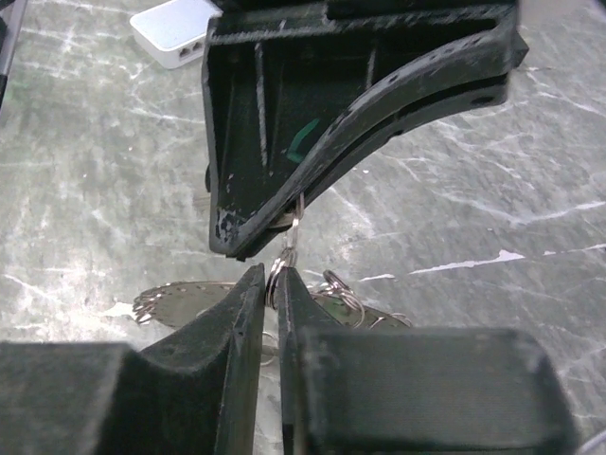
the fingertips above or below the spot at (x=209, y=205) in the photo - Below.
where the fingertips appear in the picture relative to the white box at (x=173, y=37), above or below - Below.
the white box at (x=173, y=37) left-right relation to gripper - Left.
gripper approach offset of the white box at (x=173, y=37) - 32.8 cm.
